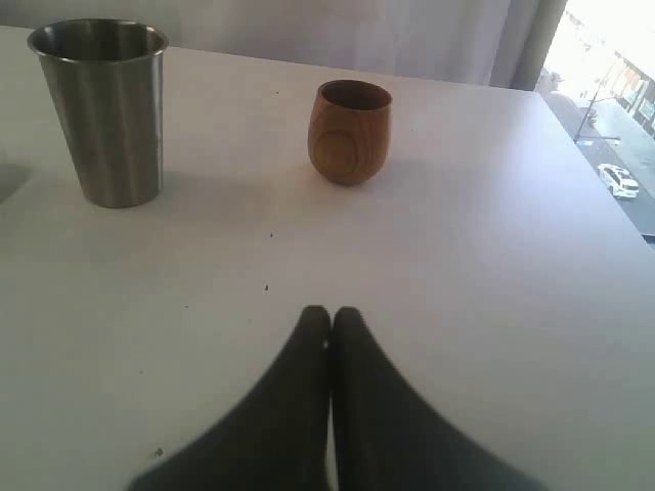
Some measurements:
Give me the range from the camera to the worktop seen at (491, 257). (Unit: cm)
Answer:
40.5
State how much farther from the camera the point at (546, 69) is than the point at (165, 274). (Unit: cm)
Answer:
50.8
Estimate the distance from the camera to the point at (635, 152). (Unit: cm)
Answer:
179.1
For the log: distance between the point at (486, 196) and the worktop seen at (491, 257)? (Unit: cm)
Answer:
9.5
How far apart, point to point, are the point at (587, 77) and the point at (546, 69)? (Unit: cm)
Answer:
117.8
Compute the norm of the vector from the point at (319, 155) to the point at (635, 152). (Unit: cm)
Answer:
174.4
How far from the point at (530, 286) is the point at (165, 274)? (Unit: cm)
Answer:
26.6
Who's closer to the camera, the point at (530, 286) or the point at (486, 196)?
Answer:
point at (530, 286)
